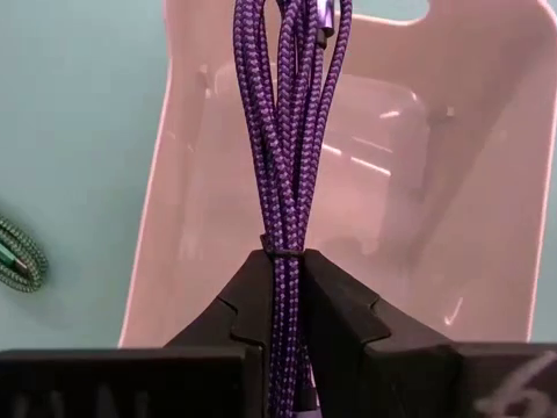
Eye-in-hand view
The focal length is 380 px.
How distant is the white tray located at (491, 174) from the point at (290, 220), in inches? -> Around 4.1 in, point to point.
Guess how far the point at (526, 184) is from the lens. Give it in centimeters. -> The point at (526, 184) sits about 13.5 cm away.
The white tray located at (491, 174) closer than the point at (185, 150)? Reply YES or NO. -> YES
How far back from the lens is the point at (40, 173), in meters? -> Roughly 0.194 m from the viewpoint.
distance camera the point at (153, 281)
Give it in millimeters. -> Around 170 mm.
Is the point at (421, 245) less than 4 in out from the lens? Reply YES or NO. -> NO
